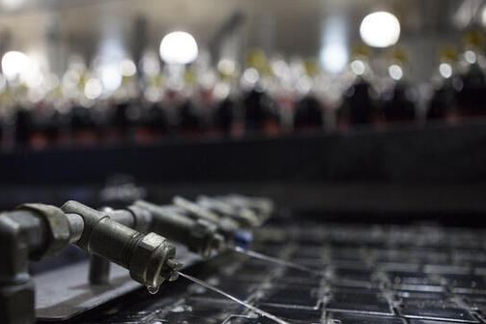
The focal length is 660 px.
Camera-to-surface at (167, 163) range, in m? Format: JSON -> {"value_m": 1.9}
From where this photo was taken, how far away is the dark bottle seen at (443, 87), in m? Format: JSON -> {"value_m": 2.0}
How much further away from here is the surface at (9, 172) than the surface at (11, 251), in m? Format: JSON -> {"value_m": 1.5}
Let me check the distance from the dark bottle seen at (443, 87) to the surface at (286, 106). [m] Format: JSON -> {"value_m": 0.5}
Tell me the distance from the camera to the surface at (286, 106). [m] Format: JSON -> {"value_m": 2.2}
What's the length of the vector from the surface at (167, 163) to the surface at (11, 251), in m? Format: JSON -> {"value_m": 1.3}
